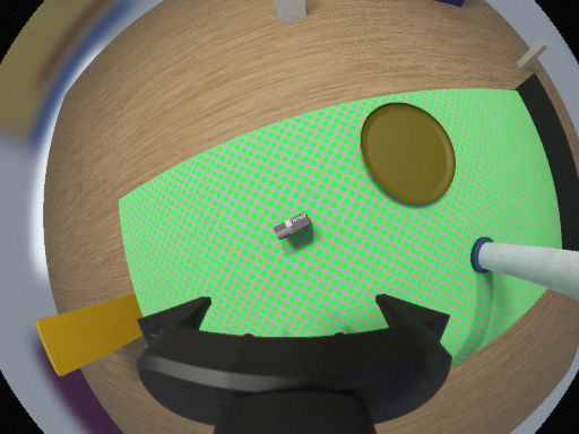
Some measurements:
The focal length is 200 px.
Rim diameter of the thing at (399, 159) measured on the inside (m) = 0.24
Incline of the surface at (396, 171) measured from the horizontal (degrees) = 0
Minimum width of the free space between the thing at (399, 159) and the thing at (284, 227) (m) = 0.15
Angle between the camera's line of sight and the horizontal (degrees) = 81
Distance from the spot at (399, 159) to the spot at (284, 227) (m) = 0.29
